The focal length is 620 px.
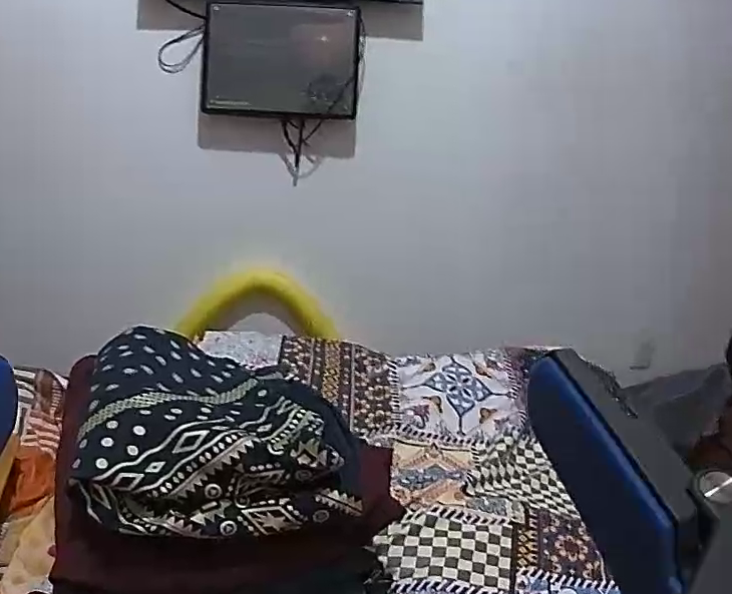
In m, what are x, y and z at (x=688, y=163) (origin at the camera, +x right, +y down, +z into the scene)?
(1.056, -0.376, 1.769)

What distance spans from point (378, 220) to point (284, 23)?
0.581 metres

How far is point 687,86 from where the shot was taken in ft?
5.553

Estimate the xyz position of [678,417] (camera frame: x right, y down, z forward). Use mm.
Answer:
(938, 392, 1662)

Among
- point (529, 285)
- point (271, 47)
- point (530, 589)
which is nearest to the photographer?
point (530, 589)

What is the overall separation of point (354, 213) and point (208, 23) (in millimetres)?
632

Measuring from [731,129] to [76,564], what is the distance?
2119mm

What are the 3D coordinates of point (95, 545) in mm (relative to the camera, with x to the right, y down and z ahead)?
(-180, 184, 382)

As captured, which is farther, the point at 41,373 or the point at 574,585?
the point at 41,373

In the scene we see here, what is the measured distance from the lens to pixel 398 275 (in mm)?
1725

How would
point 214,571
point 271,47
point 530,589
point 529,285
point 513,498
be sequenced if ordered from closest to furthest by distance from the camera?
point 214,571
point 530,589
point 513,498
point 271,47
point 529,285

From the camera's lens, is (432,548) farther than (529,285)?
No

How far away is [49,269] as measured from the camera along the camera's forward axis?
1.572m

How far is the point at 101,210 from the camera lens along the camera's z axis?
1546 millimetres

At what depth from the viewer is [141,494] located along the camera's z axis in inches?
15.24

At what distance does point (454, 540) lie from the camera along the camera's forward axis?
24.42 inches

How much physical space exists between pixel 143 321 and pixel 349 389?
37.00 inches

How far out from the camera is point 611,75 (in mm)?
1642

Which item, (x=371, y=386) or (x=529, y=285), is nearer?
(x=371, y=386)

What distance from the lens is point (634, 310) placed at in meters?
1.892

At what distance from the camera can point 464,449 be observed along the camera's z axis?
0.842m

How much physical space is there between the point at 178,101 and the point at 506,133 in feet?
2.948
